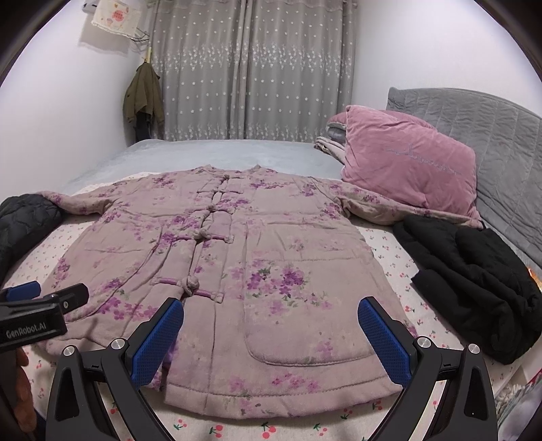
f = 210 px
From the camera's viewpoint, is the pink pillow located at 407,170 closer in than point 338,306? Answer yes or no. no
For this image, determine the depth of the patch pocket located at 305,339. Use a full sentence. Measured from the camera, the patch pocket located at 305,339 is 19 centimetres away.
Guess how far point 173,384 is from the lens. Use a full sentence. Point 173,384 sits 13 centimetres from the camera.
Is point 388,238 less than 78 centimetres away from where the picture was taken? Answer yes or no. yes
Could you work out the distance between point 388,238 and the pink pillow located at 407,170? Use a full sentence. distance from point 388,238 to the pink pillow located at 407,170 is roughly 36 centimetres
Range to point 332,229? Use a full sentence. The camera sees point 332,229 at a depth of 37 centimetres.
